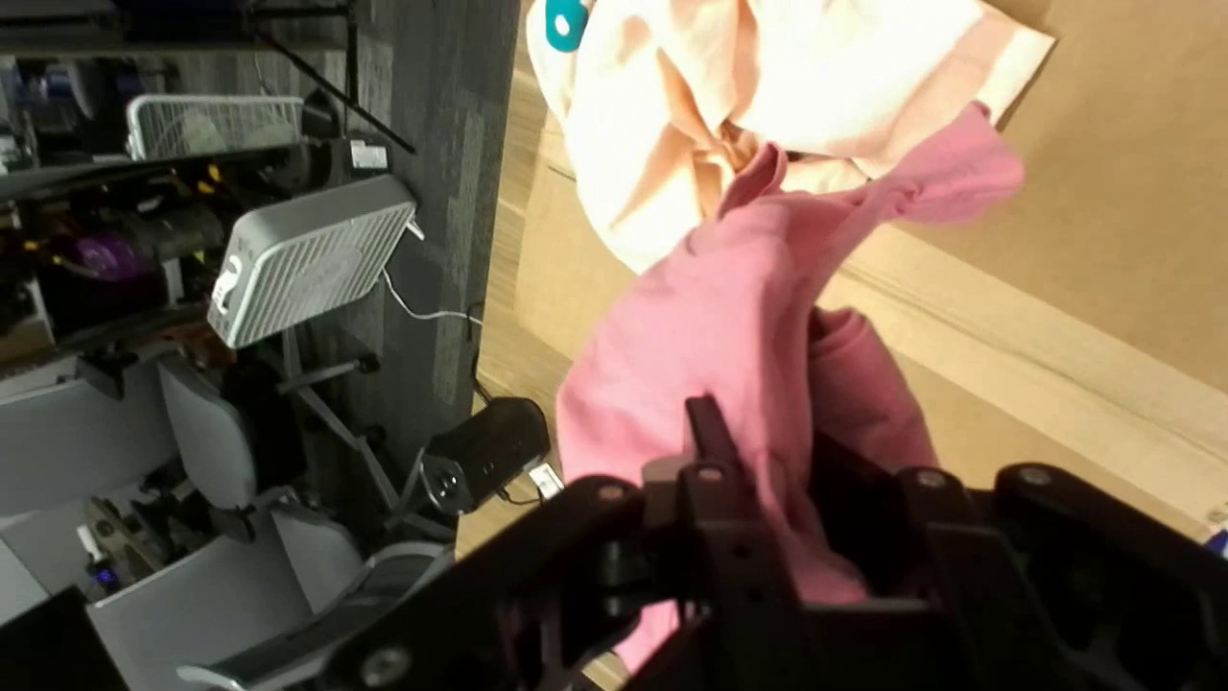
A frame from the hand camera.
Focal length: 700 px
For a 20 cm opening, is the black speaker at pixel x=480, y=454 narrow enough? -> Yes.
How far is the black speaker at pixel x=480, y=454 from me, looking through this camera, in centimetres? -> Approx. 96.8 cm.
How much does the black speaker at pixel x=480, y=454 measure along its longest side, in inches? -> Approx. 7.7 in.
